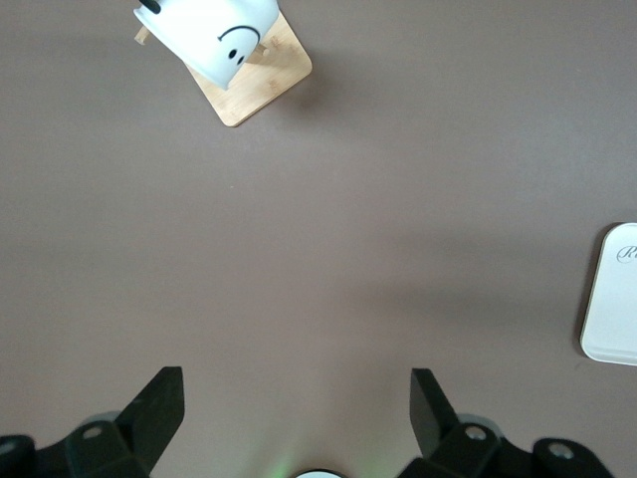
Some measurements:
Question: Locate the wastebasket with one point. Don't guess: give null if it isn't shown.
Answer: null

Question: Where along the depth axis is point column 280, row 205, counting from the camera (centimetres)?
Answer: 61.2

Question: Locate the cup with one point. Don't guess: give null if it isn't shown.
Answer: column 214, row 35

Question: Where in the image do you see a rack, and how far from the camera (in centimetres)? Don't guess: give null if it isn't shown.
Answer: column 266, row 87, 57.3 centimetres

